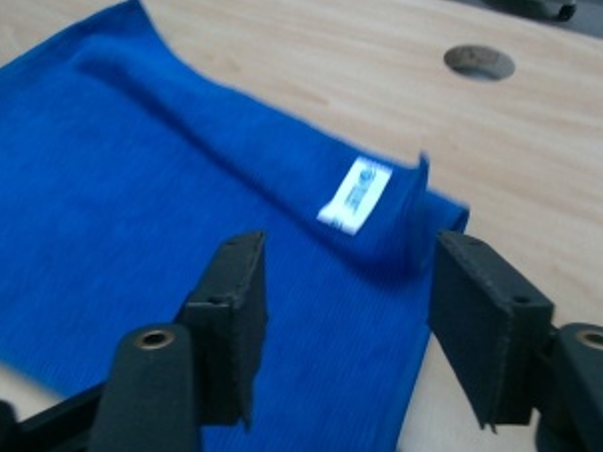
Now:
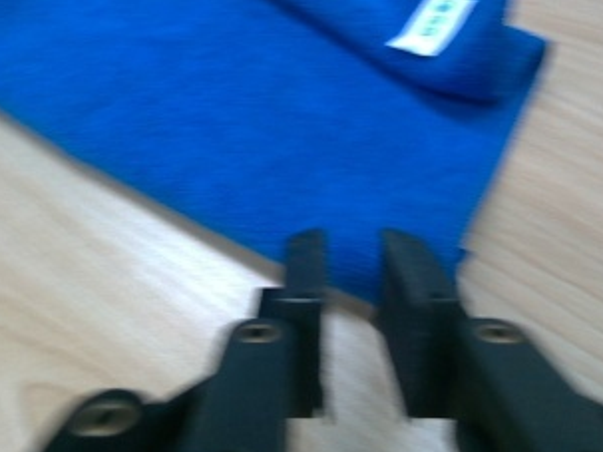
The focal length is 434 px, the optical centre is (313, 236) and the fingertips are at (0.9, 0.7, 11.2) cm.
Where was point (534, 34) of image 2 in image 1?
[452, 200]
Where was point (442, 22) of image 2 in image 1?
[363, 194]
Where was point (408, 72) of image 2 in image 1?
[336, 241]
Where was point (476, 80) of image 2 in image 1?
[401, 252]
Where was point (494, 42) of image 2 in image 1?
[416, 213]
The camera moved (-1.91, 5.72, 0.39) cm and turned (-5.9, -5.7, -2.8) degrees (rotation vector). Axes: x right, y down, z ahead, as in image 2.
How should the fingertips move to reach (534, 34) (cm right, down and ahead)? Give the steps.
In image 1: (452, 200)
Lens distortion: small
With the camera's turn undone = (452, 200) rotated by (5.9, 5.7, 2.8) degrees = (506, 160)
Disparity in y = 160 - 34 = 126 px
Pixels from centre = 160 - 236 = -76 px
Depth = (focal length × move down - pixels from centre × move ahead) / disparity = (434 × 5.72 - (-76) × 0.39) / 126 = (2482.48 - (-29.64)) / 126 = 2512.12 / 126 = 19.9 cm
Right of the camera = (x - centre x) × depth / focal length = (534 - 313) × 19.9 / 434 = 10.1 cm
Down from the camera = (y - centre y) × depth / focal length = (34 - 236) × 19.9 / 434 = -9.3 cm
From the fingertips = (right, down, depth) - fingertips = (10.1, -9.3, 19.9) - (0.9, 0.7, 11.2) = (9.2, -10.0, 8.7) cm
Would closing now pinch that exact spot? no
